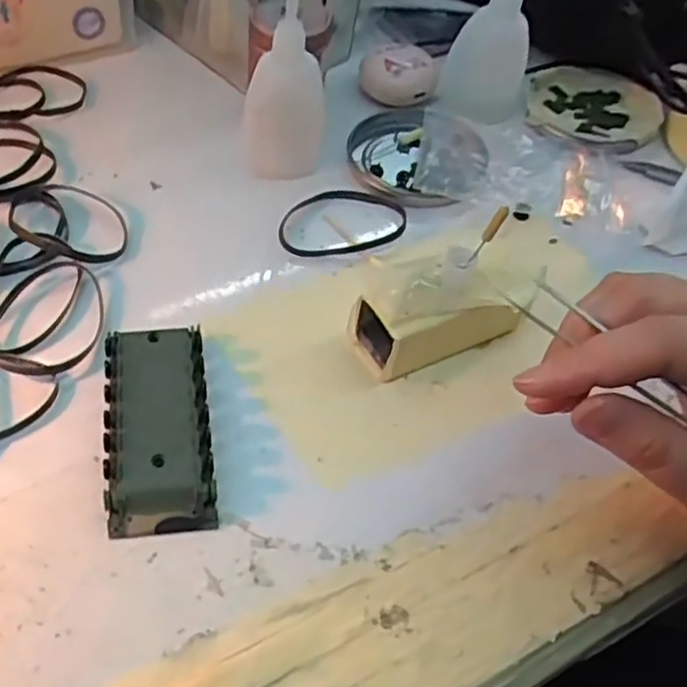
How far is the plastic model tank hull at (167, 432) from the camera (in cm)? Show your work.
Edge pixels: (147, 330), (163, 534)
True size ≈ 8.6 cm
Apparent size = √((163 - 147)² + (534 - 330)²) = 205 px
Focal length ≈ 710 px
Depth = focal length · true size / apparent size = 710 · 8.6 / 205 = 29.8 cm
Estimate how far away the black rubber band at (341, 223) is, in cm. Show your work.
Edge pixels: (277, 229), (406, 217)
True size ≈ 6.9 cm
Apparent size = √((406 - 277)² + (229 - 217)²) = 130 px
Depth = focal length · true size / apparent size = 710 · 6.9 / 130 = 37.7 cm
